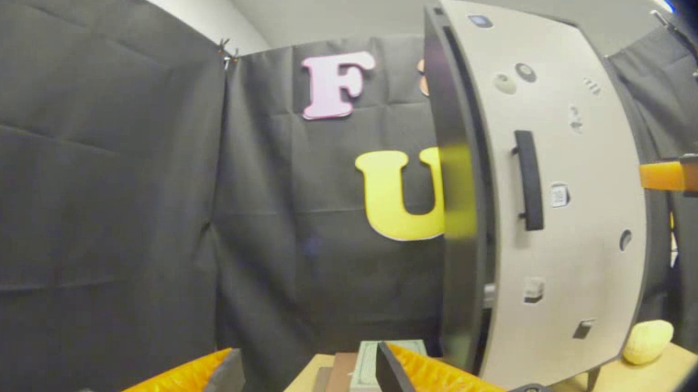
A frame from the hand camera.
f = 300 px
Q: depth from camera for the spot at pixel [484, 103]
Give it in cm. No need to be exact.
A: 44 centimetres or so.
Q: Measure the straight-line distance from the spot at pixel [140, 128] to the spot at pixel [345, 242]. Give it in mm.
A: Roughly 787 millimetres.
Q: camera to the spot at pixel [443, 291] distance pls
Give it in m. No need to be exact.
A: The depth is 0.78 metres.
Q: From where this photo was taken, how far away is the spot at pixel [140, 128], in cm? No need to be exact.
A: The spot at pixel [140, 128] sits about 72 centimetres away.
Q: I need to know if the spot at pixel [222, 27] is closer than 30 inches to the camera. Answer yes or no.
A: No.
